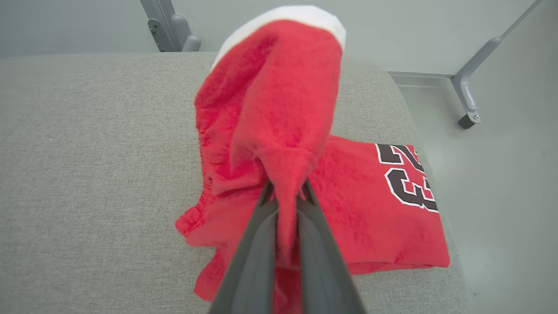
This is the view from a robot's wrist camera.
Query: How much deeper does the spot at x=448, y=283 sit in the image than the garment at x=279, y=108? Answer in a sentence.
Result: It's 12.0 centimetres farther away.
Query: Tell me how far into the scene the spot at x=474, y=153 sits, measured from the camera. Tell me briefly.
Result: Depth: 64.9 centimetres.
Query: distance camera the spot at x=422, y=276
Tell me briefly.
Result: About 21.4 centimetres.
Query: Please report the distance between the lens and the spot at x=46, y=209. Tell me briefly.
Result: Estimated at 20.6 centimetres.
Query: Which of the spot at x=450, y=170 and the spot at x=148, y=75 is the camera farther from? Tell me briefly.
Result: Probably the spot at x=450, y=170.
